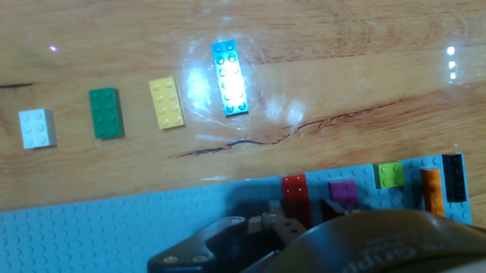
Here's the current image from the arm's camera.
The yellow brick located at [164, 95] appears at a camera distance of 23cm.
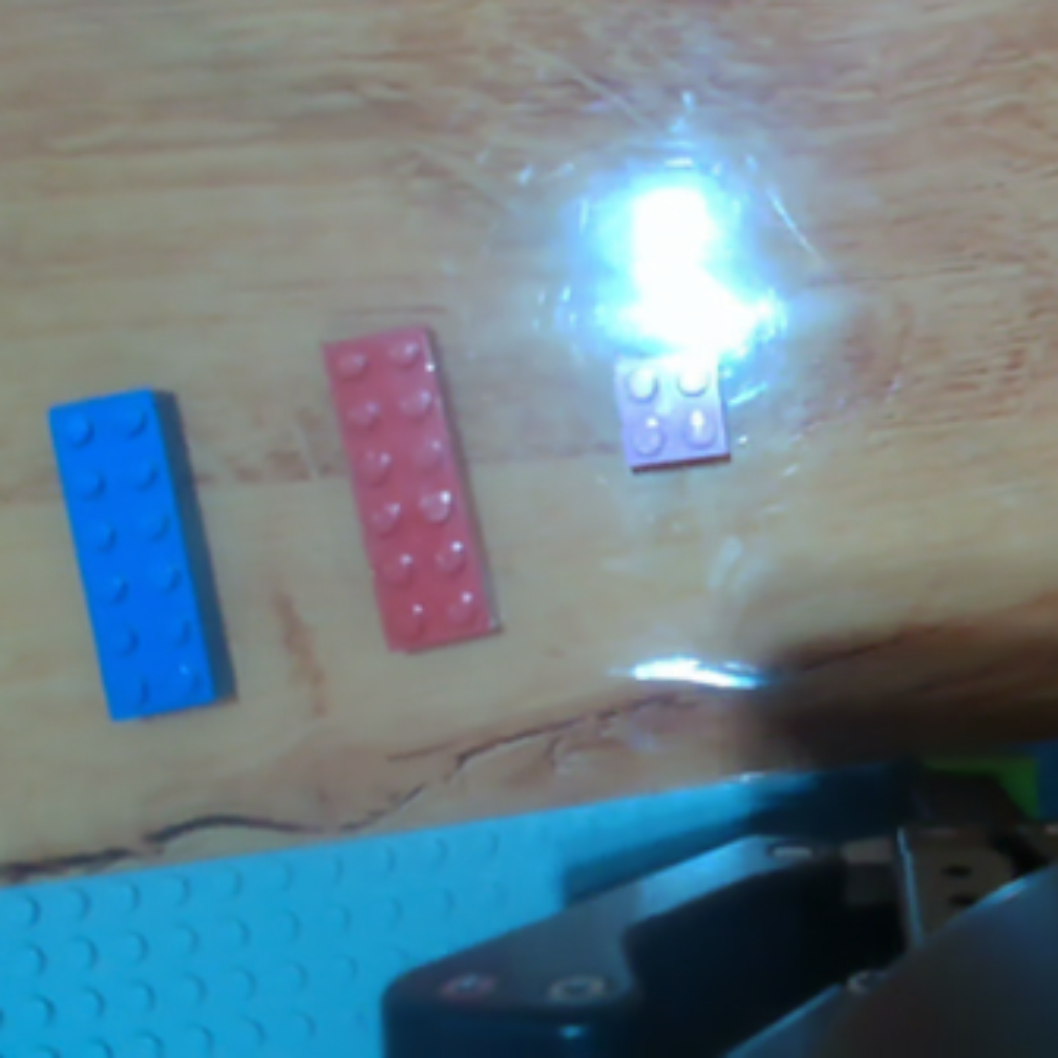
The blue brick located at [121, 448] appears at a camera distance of 22cm.
